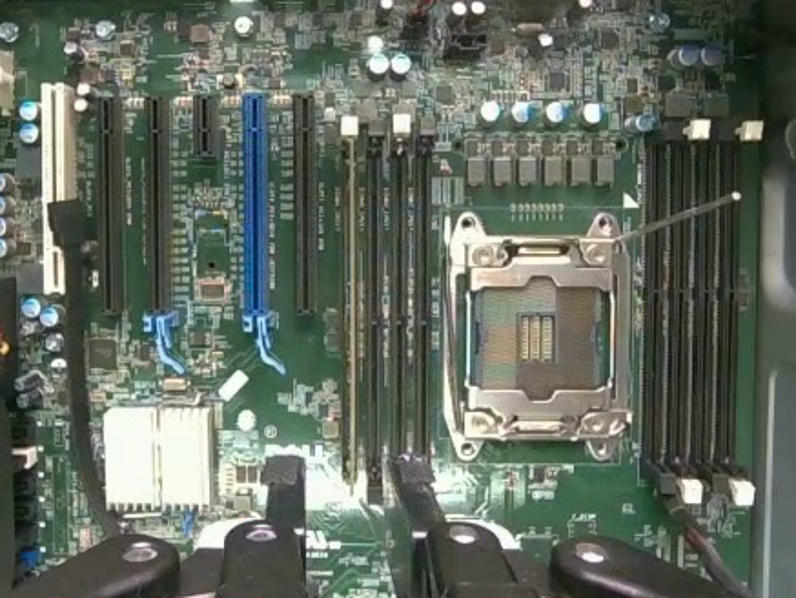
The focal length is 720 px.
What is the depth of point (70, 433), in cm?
30.8
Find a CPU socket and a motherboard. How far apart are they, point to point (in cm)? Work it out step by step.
CPU socket: at (536, 332), depth ≈ 29.7 cm
Motherboard: at (370, 203), depth ≈ 29.8 cm
Difference in the image plane ≈ 8.7 cm
Depth difference = 29.8 − 29.7 = 0.1 cm
Straight-line distance = √(difference in the image plane² + depth difference²) = √(8.7² + 0.1²) = 8.7 cm
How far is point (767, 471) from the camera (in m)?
0.290
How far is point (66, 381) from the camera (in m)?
0.308
